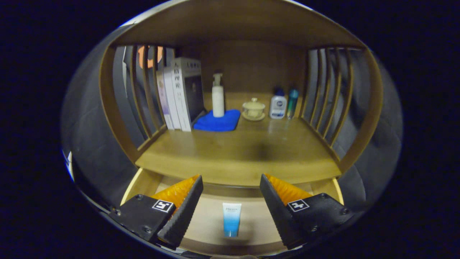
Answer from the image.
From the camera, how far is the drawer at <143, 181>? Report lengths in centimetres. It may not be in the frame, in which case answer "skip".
About 21.0cm
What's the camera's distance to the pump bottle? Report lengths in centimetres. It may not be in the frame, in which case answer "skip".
About 40.2cm
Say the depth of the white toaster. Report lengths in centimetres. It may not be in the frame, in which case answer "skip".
skip
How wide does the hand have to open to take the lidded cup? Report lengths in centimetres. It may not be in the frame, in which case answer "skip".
About 7.7cm
